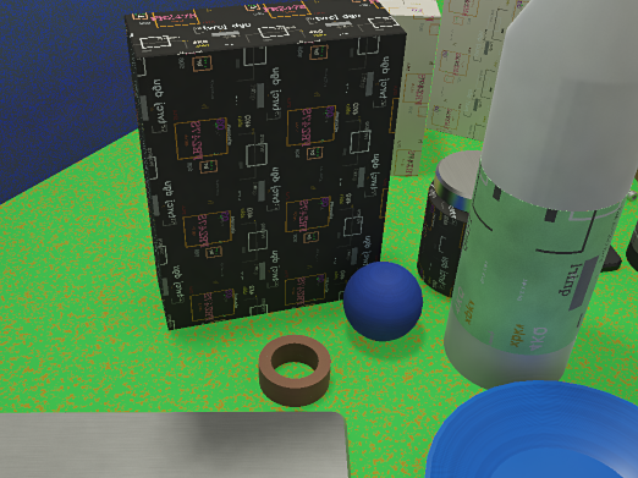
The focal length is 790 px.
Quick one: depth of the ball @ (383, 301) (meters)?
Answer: 0.529 metres.
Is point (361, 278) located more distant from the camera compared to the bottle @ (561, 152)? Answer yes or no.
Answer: Yes.
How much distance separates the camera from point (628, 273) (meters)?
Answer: 0.638 metres.
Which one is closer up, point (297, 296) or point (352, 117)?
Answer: Point (352, 117).
